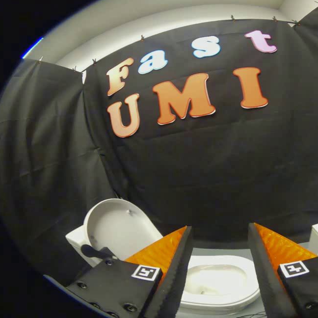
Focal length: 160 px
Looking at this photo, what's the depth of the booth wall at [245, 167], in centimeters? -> Maybe 92.3cm.
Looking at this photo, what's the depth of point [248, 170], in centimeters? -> Maybe 91.9cm.
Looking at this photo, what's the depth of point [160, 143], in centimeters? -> Maybe 119.0cm.
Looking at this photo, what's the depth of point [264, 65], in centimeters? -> Maybe 68.8cm.
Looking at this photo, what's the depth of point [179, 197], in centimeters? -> Maybe 125.2cm.
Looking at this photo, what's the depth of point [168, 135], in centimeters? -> Maybe 113.8cm.
